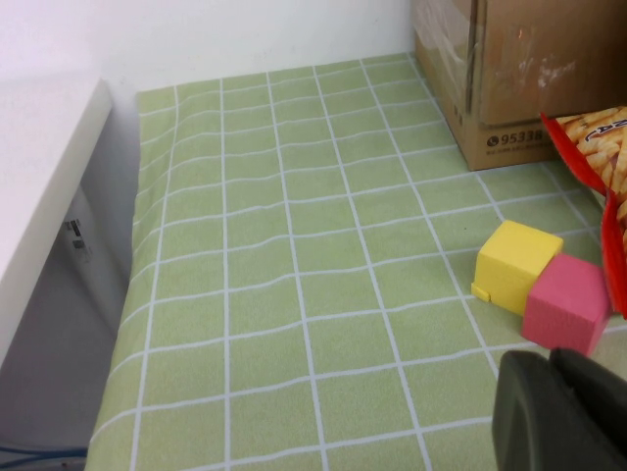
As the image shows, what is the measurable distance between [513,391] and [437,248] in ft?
1.006

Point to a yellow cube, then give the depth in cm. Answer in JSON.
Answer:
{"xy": [515, 264], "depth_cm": 33.4}

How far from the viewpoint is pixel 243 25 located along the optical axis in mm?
605

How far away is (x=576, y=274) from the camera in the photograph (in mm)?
323

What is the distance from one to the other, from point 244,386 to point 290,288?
0.255 feet

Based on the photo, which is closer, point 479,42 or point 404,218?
point 479,42

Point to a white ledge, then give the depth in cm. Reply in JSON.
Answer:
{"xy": [40, 177], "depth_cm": 49.0}

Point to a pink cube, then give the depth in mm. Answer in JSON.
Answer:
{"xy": [565, 303], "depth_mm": 309}

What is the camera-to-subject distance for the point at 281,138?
0.534m

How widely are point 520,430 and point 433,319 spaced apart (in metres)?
0.265

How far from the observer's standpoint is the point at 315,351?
0.350m

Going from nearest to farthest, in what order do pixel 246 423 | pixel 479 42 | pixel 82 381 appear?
1. pixel 246 423
2. pixel 479 42
3. pixel 82 381

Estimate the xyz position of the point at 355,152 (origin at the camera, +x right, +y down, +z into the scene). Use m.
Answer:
(0.038, -0.078, 0.504)

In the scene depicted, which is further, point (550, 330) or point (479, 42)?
point (479, 42)

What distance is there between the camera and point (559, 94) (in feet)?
1.351

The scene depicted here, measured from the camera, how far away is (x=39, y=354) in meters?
0.714

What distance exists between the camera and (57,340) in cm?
71.8

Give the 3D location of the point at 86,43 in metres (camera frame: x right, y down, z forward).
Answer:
(-0.227, -0.204, 0.606)

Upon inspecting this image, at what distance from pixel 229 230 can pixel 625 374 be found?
10.77 inches

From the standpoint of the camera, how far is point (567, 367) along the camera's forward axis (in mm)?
101
